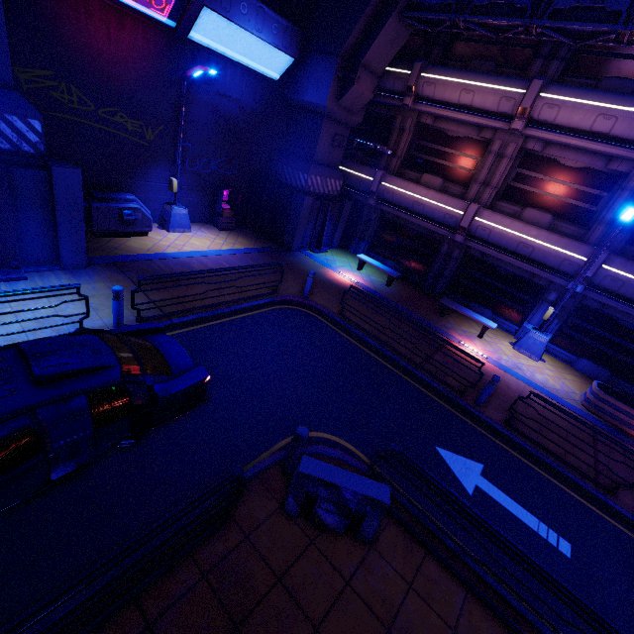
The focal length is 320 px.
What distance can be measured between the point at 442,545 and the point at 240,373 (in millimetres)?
5288

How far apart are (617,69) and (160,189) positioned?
18.0 meters

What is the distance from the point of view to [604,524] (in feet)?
23.1

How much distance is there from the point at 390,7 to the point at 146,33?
8876 mm

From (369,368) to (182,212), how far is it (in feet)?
34.3

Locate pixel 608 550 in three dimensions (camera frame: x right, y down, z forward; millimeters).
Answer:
(5964, 4769, 6480)

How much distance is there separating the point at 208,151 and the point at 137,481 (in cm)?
1385

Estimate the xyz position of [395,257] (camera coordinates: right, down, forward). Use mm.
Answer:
(4499, -3424, 18109)

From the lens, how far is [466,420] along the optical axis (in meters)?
8.77

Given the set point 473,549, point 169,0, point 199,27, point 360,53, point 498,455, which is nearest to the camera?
point 473,549

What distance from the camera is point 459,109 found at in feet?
45.8

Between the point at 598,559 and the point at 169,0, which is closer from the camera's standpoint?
the point at 598,559

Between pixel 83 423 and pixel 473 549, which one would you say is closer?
pixel 83 423

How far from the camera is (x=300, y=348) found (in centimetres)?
945

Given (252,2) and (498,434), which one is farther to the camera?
(252,2)

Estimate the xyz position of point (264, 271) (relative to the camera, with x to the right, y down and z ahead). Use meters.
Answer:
(-2.17, -1.85, 12.99)

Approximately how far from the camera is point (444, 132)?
15.2 metres

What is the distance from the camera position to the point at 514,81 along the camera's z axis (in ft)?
40.3

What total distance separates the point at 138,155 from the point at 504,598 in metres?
16.2

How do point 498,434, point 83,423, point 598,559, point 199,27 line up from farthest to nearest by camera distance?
1. point 199,27
2. point 498,434
3. point 598,559
4. point 83,423

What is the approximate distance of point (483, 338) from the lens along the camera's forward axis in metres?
13.7

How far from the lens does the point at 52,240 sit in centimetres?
862

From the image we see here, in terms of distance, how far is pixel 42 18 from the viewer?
8.91 metres
